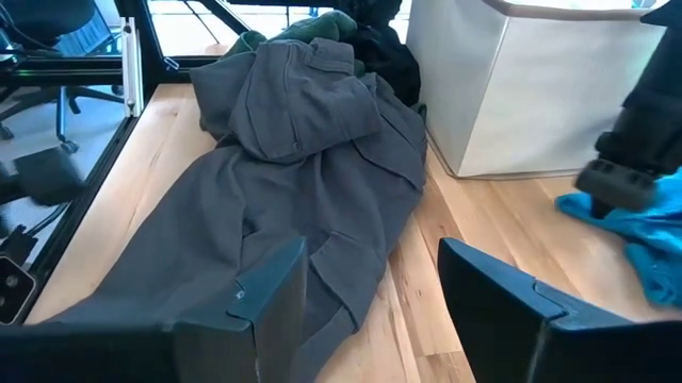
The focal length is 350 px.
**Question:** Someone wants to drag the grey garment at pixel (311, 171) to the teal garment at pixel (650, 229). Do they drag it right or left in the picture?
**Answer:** right

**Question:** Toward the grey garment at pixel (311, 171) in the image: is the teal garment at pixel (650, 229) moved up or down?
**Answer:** up

